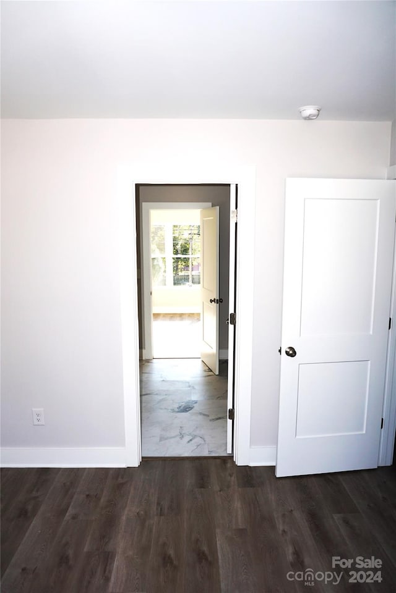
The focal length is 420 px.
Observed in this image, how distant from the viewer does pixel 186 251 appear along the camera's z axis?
9352mm

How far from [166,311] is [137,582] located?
24.1 ft

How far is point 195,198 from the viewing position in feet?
18.9

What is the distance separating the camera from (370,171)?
9.56 ft

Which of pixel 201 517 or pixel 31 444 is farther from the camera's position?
pixel 31 444

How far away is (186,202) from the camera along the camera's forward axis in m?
5.61

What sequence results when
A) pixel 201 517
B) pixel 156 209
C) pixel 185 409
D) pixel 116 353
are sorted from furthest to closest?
pixel 156 209
pixel 185 409
pixel 116 353
pixel 201 517

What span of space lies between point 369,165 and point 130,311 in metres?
1.97

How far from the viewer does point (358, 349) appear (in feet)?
9.60

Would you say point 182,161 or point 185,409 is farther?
point 185,409

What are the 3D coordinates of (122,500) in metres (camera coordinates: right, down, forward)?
(-0.49, 1.34, 2.72)

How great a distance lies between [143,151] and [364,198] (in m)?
1.51

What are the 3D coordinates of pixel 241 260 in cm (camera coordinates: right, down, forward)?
(31, -26, 293)

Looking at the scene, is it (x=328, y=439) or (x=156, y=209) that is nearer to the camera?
(x=328, y=439)

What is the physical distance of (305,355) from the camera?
2873 mm

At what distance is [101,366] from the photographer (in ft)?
9.96

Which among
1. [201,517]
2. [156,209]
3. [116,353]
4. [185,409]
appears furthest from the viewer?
[156,209]

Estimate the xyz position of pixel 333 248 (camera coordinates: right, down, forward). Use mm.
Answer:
(910, -323, 2793)

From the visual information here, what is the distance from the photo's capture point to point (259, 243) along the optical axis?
292 cm

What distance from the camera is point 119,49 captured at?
175 cm

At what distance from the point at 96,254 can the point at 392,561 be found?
8.32 feet

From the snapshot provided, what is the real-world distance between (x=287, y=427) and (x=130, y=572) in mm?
1349

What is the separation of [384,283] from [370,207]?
0.54m
